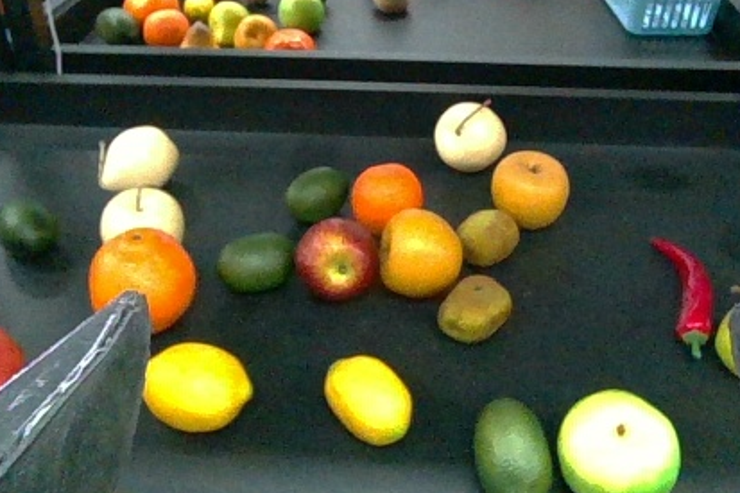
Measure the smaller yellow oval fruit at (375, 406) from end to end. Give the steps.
Actual span ≈ 8.4 cm
Edge pixels: (335, 361), (404, 439)
Span in the image = sqrt((404 - 335)^2 + (439 - 361)^2) = 104 px
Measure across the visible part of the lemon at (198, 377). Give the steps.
Actual span ≈ 6.9 cm
Edge pixels: (198, 343), (198, 432)
Span in the image = 432 - 343 = 89 px
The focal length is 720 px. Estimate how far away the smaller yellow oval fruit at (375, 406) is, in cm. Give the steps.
Distance = focal length * actual span / span in the image = 720 * 8.4 / 104 = 58.2 cm
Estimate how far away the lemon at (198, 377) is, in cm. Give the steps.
Distance = focal length * actual span / span in the image = 720 * 6.9 / 89 = 55.8 cm
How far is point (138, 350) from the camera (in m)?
0.095
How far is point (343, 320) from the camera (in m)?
0.678
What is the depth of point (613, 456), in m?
0.490
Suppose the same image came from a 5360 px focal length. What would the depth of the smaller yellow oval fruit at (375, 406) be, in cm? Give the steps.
Distance = focal length * actual span / span in the image = 5360 * 8.4 / 104 = 432.9 cm
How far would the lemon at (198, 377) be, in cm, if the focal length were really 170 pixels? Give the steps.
Distance = focal length * actual span / span in the image = 170 * 6.9 / 89 = 13.2 cm
